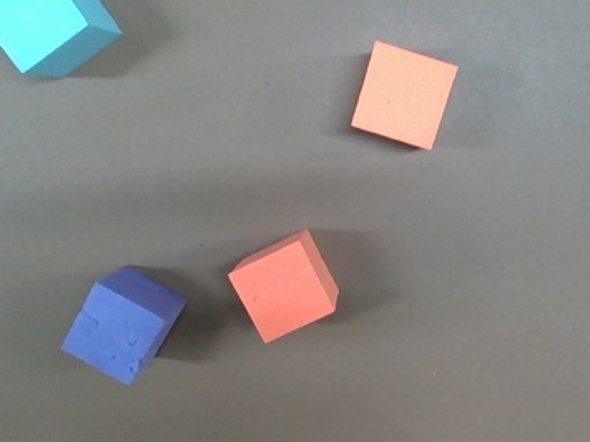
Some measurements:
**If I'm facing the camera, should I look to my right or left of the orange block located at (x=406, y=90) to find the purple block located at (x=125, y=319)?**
right

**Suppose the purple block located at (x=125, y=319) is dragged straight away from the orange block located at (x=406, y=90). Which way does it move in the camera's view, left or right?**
left

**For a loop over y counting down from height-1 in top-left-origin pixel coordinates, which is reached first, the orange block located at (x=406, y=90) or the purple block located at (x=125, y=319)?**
the purple block

